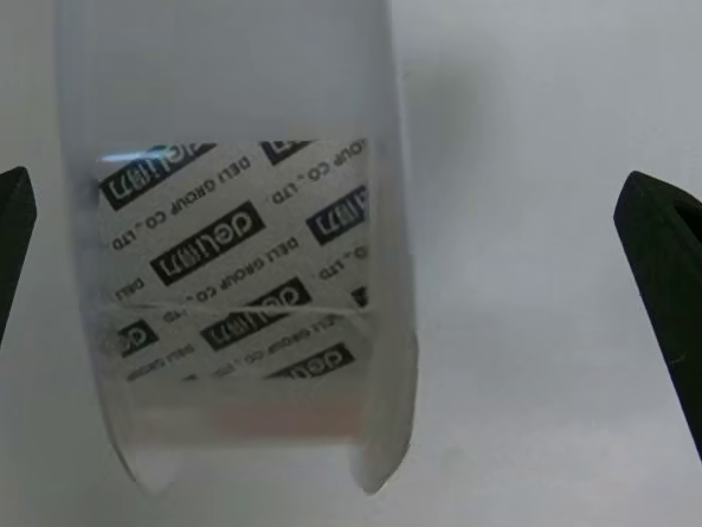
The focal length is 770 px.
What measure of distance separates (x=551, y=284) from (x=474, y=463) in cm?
4.9

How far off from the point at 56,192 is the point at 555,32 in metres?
0.126

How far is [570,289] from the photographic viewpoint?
0.636ft

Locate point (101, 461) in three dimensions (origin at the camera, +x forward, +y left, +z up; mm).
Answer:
(196, 66, -52)

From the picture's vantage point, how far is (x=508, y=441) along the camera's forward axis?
0.199 meters

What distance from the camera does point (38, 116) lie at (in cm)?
18.1

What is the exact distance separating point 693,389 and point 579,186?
0.095m

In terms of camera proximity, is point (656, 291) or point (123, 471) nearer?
point (656, 291)

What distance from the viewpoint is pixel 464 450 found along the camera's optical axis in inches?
7.84

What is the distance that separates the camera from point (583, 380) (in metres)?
0.198

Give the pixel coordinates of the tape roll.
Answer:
(233, 155)

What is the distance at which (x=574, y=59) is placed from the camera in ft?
0.609

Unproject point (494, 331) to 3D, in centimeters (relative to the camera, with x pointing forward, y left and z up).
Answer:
(19.5, -3.4, -1.6)

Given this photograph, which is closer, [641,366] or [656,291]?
[656,291]

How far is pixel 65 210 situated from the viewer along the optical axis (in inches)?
7.34

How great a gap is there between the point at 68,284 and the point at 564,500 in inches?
5.35

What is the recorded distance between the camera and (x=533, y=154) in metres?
0.189
